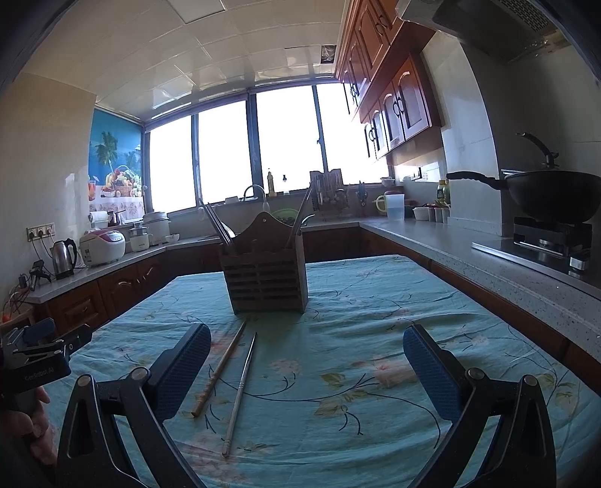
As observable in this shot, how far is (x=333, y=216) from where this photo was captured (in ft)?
6.046

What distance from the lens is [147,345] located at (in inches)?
12.20

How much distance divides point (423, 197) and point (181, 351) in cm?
180.8

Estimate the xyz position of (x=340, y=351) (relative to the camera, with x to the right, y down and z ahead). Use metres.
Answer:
(0.045, 0.121, 0.279)

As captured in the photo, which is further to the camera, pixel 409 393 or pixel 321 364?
pixel 321 364

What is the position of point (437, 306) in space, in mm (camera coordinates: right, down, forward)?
(228, 84, 346)

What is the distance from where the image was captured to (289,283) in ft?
1.318

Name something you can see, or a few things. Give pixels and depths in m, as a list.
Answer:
- tablecloth [376, 338]: 0.294 m

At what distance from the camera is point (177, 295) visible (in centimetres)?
56.9

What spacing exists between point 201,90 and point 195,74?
1.111 feet

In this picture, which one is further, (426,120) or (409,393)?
(426,120)

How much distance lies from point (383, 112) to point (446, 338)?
155.5 cm

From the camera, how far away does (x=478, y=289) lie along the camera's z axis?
0.341m

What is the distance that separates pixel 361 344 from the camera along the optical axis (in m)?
0.286

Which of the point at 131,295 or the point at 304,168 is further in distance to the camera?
the point at 304,168

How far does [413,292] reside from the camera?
41.9cm

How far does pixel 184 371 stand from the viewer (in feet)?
0.245

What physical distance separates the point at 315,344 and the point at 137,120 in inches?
116.53
